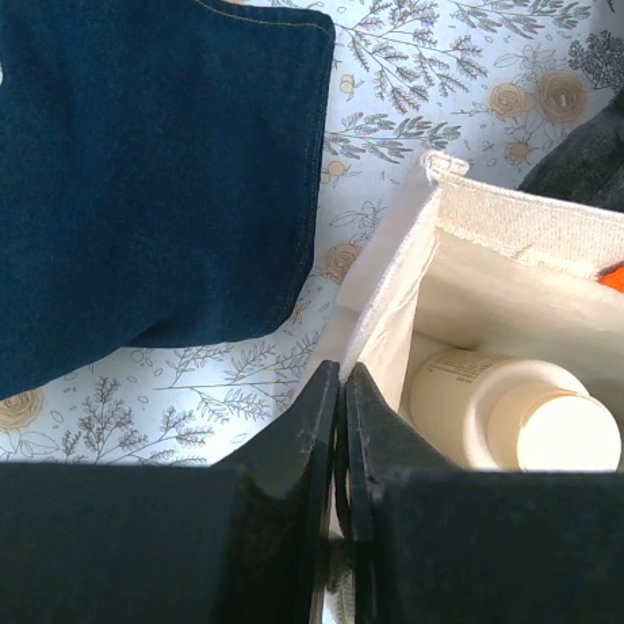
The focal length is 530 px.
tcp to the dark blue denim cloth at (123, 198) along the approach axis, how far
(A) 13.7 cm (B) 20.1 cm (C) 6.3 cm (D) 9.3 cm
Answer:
(A)
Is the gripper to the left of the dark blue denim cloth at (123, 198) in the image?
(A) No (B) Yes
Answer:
(A)
